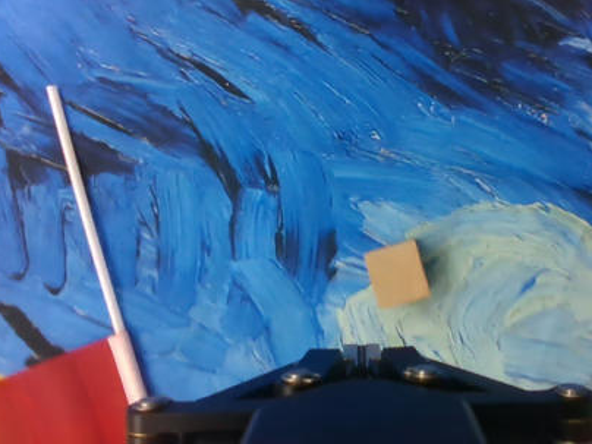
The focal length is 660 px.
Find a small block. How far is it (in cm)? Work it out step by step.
Location: (393, 261)
Edge pixels: (389, 246), (405, 304)
Size in the image = sqrt((405 - 389)**2 + (304 - 246)**2) = 60 px
Real size ~ 3.3 cm
Distance = focal length * real size / size in the image = 660 * 3.3 / 60 = 36.3 cm
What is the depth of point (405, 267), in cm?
35.8
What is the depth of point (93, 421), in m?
0.382
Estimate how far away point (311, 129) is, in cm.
38.2
